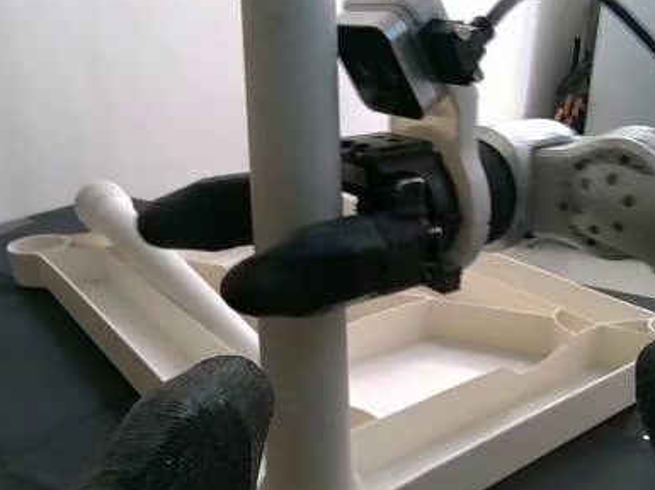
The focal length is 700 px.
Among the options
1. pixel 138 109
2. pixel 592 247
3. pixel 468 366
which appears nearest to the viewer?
pixel 592 247

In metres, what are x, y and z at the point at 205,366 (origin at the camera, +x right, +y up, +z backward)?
(-0.016, -0.017, -0.096)

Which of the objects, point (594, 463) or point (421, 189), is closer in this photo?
point (421, 189)

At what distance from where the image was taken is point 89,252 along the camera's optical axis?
59.8 centimetres

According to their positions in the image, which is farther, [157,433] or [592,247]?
[592,247]

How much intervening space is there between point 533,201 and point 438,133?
0.065 meters

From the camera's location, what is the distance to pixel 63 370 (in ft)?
1.563

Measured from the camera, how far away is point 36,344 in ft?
1.679

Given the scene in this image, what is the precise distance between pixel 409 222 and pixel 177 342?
0.289 meters

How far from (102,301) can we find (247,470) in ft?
1.672

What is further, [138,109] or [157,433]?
[138,109]

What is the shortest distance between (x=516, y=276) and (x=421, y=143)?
29.3 cm

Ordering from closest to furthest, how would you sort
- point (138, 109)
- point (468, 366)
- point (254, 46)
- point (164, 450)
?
point (164, 450) → point (254, 46) → point (468, 366) → point (138, 109)

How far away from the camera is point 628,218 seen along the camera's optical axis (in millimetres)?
288

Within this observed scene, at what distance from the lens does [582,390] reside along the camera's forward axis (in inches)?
14.44

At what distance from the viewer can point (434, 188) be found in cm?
27.1

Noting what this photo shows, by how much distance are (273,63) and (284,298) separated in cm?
7.3

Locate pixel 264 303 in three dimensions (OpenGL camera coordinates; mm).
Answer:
(-20, -19, -225)

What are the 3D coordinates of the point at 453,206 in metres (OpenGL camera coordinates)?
(0.050, 0.015, -0.276)

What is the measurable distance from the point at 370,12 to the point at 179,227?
0.108 meters

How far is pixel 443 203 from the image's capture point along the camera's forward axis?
0.895 feet

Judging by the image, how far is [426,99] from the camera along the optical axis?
0.850ft

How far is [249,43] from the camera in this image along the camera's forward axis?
8.95 inches
